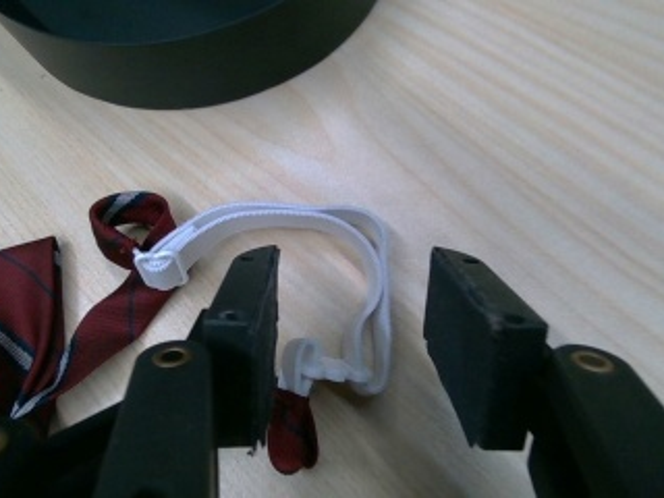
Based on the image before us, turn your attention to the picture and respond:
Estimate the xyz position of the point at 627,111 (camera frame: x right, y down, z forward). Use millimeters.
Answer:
(91, -43, 144)

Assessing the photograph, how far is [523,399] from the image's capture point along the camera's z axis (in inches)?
2.84

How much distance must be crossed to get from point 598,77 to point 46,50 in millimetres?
174

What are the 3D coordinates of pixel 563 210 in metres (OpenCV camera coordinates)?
(0.066, -0.011, 0.133)

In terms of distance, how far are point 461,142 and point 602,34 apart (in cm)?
6.4

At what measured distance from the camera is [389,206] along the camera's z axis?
135 millimetres

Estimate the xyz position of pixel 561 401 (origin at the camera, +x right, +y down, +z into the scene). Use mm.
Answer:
(31, 21, 63)

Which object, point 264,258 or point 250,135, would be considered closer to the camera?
point 264,258

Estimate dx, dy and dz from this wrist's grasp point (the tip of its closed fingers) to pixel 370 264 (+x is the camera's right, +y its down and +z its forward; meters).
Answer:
(0.008, -0.002, 0.013)

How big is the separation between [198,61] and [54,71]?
5.8 cm

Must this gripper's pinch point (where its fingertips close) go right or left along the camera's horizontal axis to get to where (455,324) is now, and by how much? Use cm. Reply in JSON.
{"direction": "right", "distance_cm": 2.0}

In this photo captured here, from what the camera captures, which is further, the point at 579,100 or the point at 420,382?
the point at 579,100

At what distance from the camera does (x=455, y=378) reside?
3.32 inches

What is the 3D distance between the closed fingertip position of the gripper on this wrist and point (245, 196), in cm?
4.4

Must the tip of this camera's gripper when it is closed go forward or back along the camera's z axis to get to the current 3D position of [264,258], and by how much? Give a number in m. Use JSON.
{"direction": "back", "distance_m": 0.023}

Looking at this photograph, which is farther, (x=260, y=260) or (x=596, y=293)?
(x=596, y=293)

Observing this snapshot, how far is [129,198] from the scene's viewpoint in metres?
0.12

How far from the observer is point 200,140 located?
14.4cm

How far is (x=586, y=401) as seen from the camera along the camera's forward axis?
5.9 cm

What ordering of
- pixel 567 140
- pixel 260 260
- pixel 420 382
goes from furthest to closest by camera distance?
pixel 567 140 > pixel 420 382 > pixel 260 260

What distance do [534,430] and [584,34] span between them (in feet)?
0.46

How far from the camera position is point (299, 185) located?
13.8 centimetres

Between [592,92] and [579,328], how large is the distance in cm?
7.7

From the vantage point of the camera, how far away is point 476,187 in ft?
0.45

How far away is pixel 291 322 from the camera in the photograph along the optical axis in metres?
0.12

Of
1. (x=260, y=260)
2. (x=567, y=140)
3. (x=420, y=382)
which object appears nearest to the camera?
(x=260, y=260)

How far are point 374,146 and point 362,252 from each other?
36 millimetres
